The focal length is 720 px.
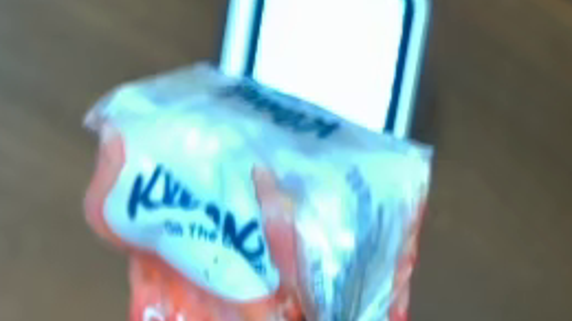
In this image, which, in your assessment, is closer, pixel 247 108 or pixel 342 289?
pixel 342 289

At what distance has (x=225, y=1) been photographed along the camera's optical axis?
1.252 feet

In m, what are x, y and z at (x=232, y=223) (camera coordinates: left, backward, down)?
(0.008, -0.107, 0.009)

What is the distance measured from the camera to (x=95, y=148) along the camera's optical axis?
13.95 inches

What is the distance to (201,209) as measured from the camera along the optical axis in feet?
0.360

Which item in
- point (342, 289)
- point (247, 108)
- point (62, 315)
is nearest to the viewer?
point (342, 289)

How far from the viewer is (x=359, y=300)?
0.326ft

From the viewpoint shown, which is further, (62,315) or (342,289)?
(62,315)

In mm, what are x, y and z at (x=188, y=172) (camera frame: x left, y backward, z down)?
(15, -110, 2)

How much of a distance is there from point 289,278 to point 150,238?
2.9 cm

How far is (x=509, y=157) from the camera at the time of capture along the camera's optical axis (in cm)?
41.7

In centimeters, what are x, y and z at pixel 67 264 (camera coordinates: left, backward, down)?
(10.2, -34.5, 4.8)

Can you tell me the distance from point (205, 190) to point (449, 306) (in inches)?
12.31

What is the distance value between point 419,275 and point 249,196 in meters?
0.304

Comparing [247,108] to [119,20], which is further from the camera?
[119,20]

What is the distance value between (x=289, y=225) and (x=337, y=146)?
1.5 centimetres

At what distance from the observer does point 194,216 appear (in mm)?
111

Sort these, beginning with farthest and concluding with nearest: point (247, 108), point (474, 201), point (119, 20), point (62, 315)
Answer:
point (474, 201) > point (119, 20) > point (62, 315) > point (247, 108)

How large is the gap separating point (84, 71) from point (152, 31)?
0.040 metres

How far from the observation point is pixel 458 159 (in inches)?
16.06

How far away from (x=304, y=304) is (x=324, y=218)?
0.012 metres

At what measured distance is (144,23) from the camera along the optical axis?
0.369m

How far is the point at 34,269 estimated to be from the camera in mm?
341
